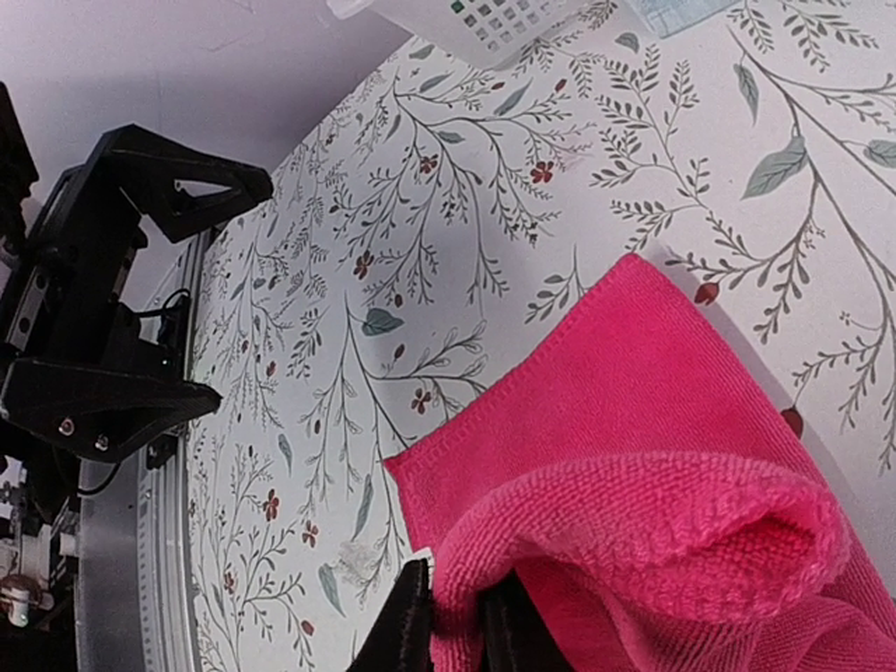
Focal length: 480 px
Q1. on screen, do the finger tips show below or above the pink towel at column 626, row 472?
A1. Below

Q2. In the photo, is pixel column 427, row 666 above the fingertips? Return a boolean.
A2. False

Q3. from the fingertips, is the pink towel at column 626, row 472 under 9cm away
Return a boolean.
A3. True

